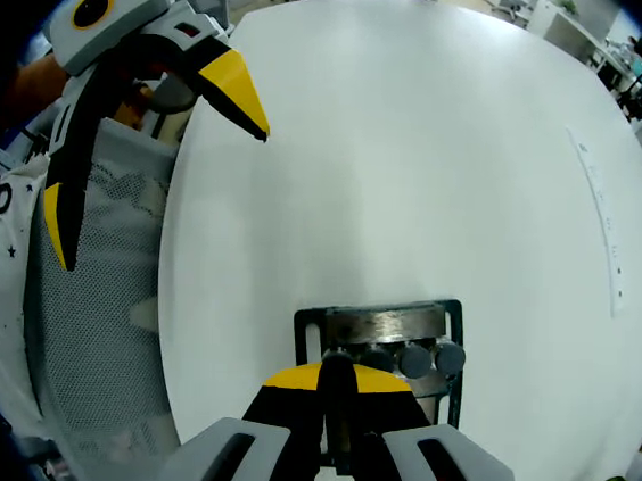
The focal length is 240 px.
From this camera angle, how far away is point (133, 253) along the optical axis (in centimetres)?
23.1

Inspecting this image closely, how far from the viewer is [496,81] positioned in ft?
0.767

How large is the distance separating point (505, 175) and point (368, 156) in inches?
6.09

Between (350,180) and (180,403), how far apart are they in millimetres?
292

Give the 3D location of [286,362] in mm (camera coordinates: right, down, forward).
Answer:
(-30, 102, 183)

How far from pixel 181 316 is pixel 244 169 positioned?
163 mm

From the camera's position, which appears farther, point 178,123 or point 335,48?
point 178,123

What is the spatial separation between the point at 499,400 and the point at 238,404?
0.250 m

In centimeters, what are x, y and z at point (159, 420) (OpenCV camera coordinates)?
(-20.1, 21.4, 18.2)

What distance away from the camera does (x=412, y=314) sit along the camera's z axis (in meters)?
0.139

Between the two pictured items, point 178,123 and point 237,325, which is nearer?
point 237,325

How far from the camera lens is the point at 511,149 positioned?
20.4cm

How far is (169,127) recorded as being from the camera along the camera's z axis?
1.275 meters

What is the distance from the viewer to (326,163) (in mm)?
224

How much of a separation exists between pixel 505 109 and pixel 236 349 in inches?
16.83

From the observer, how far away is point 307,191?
0.218 meters

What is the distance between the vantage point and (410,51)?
0.261 meters

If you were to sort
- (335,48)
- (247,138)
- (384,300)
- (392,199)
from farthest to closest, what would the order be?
(335,48) > (247,138) > (392,199) > (384,300)

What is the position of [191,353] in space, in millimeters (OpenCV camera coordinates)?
(-129, 109, 195)

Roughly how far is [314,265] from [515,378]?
0.228 metres

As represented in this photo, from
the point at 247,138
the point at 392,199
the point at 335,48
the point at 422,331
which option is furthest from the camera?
the point at 335,48

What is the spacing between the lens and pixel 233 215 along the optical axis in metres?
0.223

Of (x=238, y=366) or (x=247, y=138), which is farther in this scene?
(x=247, y=138)
